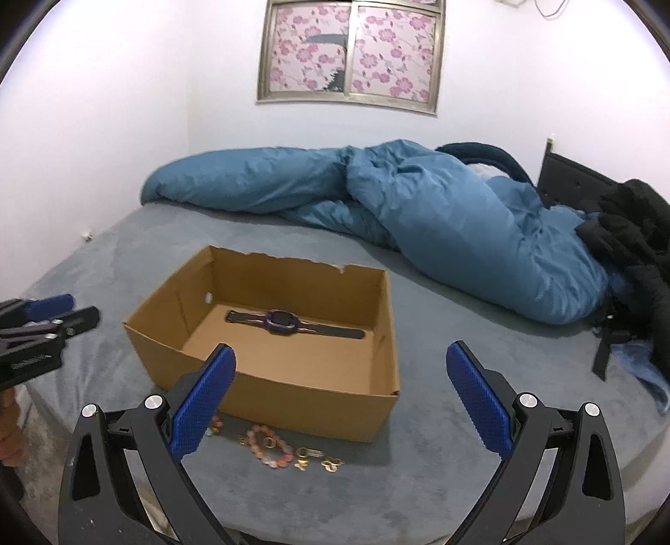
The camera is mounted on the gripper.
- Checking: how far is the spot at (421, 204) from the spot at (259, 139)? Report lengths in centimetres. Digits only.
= 176.1
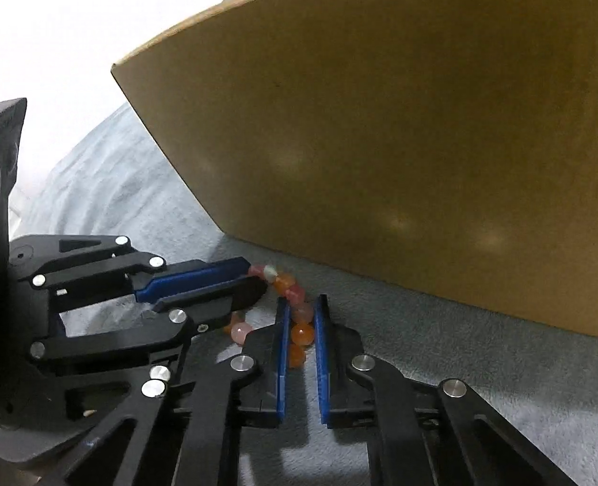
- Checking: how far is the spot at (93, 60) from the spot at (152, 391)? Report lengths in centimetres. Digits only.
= 133.7
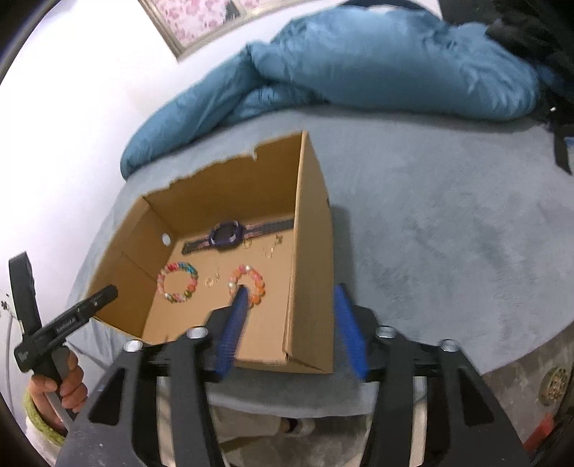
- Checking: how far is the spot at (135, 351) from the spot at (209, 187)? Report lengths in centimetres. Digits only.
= 26.1
